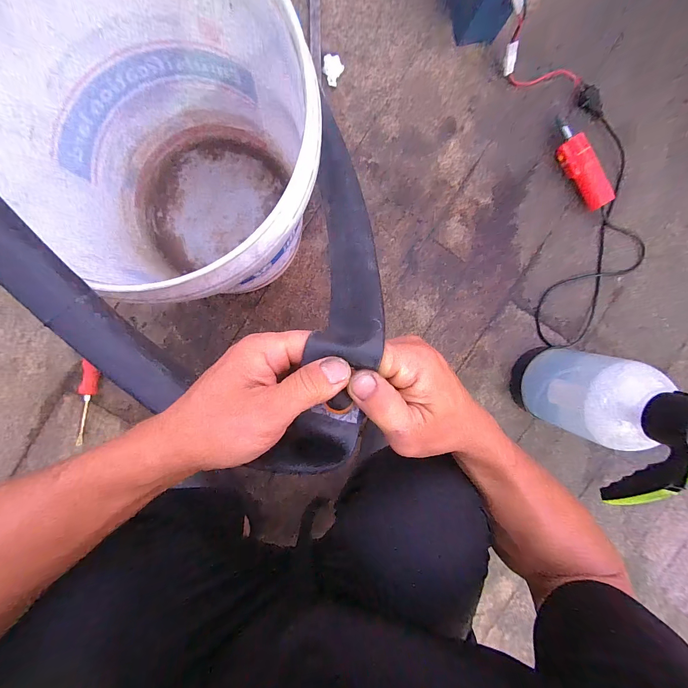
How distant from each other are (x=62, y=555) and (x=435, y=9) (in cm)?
84.9

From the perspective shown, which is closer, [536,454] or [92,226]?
[92,226]

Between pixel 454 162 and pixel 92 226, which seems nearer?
pixel 92 226

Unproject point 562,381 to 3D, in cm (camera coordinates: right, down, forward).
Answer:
(36.7, 6.2, 52.5)

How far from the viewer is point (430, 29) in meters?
0.546

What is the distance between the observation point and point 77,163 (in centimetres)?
37.6

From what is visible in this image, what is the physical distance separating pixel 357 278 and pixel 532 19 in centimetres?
71.0

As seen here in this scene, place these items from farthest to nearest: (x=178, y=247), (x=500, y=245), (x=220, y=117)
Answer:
(x=500, y=245) → (x=178, y=247) → (x=220, y=117)

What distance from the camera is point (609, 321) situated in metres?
0.636

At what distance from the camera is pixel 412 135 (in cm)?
56.9

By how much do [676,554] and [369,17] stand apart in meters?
1.272

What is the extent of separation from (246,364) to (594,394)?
526 millimetres

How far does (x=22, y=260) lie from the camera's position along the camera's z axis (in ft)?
0.676

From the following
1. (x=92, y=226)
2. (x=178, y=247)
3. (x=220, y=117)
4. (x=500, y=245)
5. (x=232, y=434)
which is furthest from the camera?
(x=500, y=245)

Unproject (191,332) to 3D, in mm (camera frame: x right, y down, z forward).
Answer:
(-277, -21, 568)

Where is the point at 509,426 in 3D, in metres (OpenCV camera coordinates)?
(0.337, 0.168, 0.636)

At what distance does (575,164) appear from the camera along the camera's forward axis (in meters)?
0.565

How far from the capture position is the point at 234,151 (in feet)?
1.732

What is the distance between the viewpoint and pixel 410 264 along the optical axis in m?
0.598

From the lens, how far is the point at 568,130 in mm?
565

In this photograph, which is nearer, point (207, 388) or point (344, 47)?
point (207, 388)

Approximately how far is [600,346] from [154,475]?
767 mm

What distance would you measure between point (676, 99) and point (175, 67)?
84.7 cm
